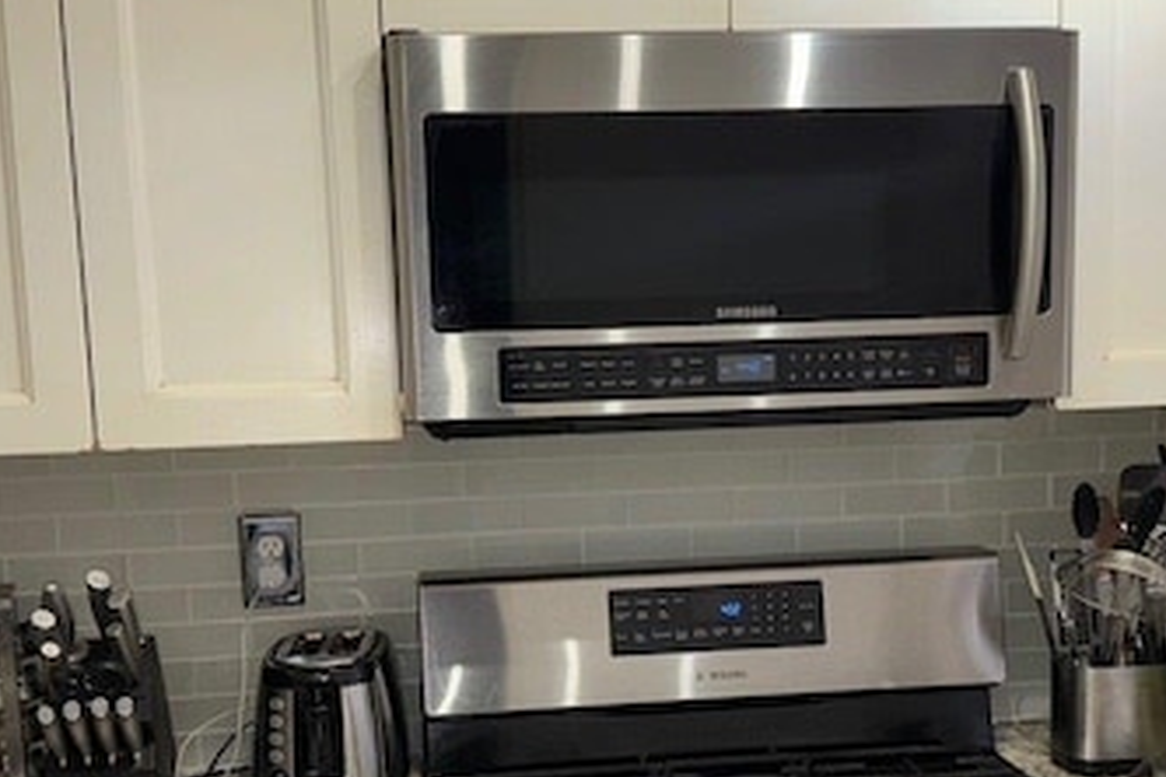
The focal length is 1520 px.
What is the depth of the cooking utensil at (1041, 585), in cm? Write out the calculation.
Edge pixels: (1022, 536), (1062, 649)
Actual size ~ 16.1 cm
Size in the image = sqrt((1062 - 1022)**2 + (649 - 536)**2) = 120 px
Distance = focal length * actual size / size in the image = 1520 * 16.1 / 120 = 203.9 cm
